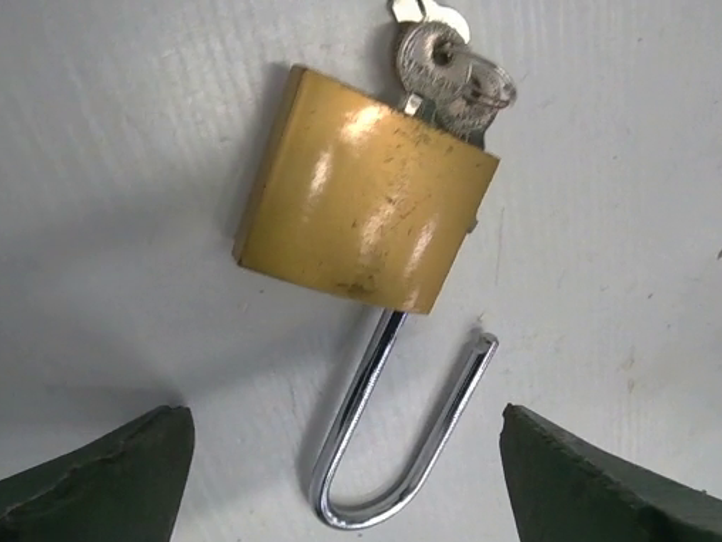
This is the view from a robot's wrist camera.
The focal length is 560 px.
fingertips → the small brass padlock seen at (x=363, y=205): 5.5 centimetres
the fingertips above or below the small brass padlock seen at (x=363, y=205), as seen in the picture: below
